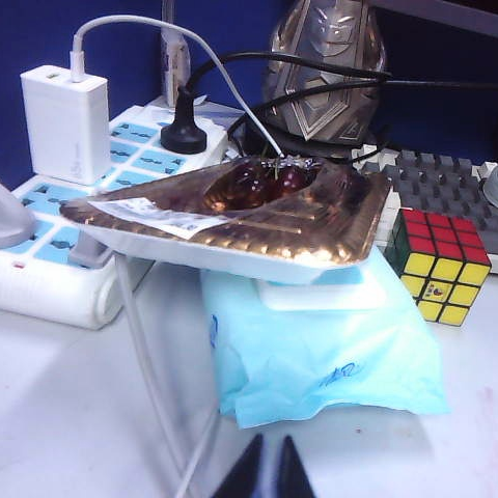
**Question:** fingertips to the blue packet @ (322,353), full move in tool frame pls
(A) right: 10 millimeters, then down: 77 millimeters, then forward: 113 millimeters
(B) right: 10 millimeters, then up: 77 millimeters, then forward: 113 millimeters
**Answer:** (A)

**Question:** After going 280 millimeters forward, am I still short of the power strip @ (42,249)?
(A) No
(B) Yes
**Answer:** (A)

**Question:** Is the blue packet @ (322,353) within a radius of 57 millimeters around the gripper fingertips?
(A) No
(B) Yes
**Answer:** (A)

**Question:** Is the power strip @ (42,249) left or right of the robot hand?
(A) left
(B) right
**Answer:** (A)

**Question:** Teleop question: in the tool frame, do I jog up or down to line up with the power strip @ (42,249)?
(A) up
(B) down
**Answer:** (B)

